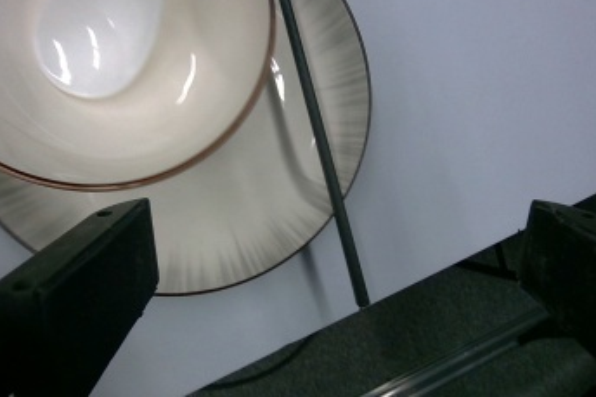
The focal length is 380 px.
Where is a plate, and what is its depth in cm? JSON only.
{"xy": [241, 210], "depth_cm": 20.0}
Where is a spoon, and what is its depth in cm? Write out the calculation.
Location: (101, 14)
Opposite edges: (35, 39), (153, 39)
Size in pixels = 153 - 35 = 118 px
Real size ≈ 4.8 cm
Distance from the camera = focal length × real size / size in pixels = 380 × 4.8 / 118 = 15.5 cm
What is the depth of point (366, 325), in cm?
102.4
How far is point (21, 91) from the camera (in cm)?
14.8
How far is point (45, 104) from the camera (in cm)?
15.6
